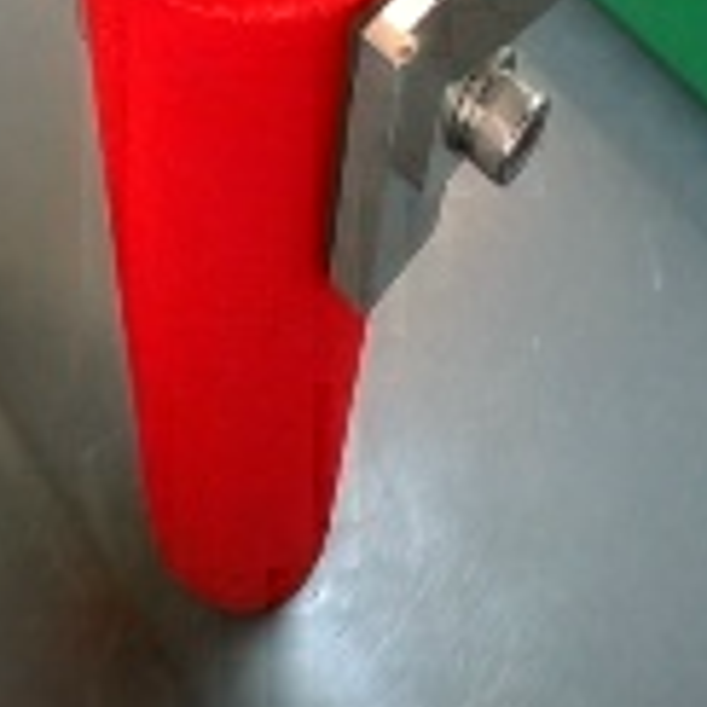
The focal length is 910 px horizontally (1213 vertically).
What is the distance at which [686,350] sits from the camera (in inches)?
11.18

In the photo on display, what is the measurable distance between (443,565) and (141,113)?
0.499 feet

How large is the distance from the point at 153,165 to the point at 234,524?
0.085 meters

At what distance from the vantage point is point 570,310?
283mm

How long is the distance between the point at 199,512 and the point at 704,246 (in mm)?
183

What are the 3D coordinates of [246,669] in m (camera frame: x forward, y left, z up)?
(0.227, 0.027, -0.059)

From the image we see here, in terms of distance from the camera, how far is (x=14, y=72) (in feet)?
0.935

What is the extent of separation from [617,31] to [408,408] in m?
0.141

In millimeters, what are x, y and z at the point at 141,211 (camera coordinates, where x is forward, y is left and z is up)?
(134, 32, 16)

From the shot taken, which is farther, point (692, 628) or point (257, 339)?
point (692, 628)

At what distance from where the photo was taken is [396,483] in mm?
253

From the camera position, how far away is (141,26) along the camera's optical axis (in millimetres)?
109

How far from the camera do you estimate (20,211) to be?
26.6 cm

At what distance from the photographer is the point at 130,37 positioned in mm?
111

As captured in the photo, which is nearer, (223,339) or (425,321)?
(223,339)

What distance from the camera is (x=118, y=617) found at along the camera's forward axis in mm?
216

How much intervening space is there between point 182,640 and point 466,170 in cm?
14.4

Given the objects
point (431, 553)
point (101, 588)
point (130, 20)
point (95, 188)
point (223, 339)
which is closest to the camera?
point (130, 20)

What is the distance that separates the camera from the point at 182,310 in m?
0.145

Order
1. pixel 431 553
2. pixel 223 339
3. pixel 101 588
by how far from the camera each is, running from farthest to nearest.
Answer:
pixel 431 553, pixel 101 588, pixel 223 339

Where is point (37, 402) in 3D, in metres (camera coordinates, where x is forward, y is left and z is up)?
(0.244, 0.088, -0.011)

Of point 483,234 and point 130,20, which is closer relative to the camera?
point 130,20

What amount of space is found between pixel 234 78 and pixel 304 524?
11.1 centimetres
